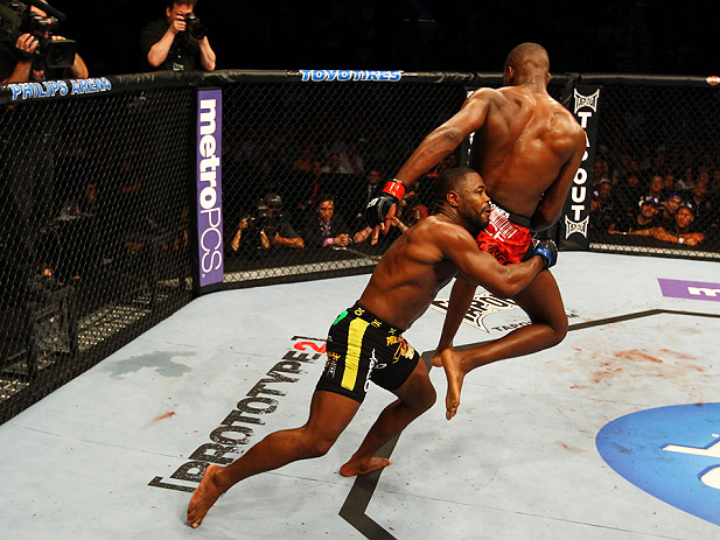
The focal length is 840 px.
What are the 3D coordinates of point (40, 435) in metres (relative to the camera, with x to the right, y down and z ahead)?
(-1.42, 0.74, 3.75)

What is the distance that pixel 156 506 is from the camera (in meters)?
3.22

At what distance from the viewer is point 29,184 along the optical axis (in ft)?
13.7

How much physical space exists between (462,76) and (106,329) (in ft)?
10.5

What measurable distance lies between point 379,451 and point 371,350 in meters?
0.88

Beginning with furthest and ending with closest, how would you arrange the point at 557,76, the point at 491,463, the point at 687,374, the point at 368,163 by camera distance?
the point at 368,163 → the point at 557,76 → the point at 687,374 → the point at 491,463

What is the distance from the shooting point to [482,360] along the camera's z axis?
11.7 feet

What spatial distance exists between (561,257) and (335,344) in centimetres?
428

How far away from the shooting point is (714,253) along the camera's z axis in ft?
23.1

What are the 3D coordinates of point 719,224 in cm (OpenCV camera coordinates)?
(332, -42, 778)

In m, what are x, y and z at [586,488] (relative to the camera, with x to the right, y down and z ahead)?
(0.93, 0.90, 3.48)

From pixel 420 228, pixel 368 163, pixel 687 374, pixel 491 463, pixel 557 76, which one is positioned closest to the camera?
pixel 420 228

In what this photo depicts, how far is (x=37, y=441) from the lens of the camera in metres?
3.70

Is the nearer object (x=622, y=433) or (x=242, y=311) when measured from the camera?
(x=622, y=433)

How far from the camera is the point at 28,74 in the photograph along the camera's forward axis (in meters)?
4.37

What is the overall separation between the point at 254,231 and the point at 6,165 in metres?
2.33

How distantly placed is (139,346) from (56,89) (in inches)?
60.2

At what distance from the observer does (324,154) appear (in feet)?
24.8

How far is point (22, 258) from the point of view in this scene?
4145mm

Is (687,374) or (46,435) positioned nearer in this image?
(46,435)

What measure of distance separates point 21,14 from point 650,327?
4078 millimetres

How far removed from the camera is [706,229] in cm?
773
